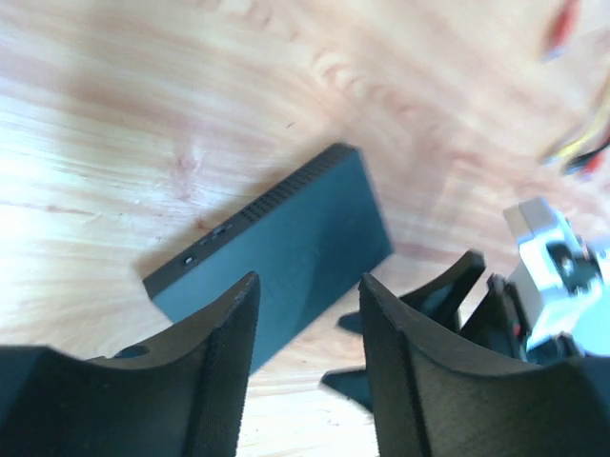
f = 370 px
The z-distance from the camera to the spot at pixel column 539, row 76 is 371 mm.
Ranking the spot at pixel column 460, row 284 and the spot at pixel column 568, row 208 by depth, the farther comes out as the spot at pixel column 568, row 208.
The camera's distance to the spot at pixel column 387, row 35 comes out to 258 mm.
